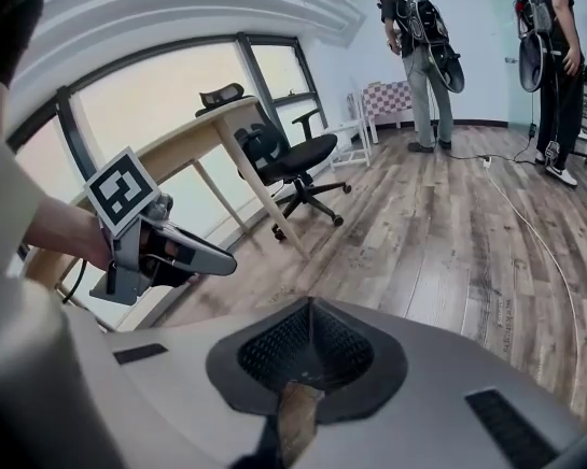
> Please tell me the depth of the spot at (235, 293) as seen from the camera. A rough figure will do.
0.9 meters
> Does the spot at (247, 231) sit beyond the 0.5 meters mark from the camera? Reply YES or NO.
YES
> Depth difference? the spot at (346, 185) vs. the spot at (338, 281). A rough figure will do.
0.5 meters
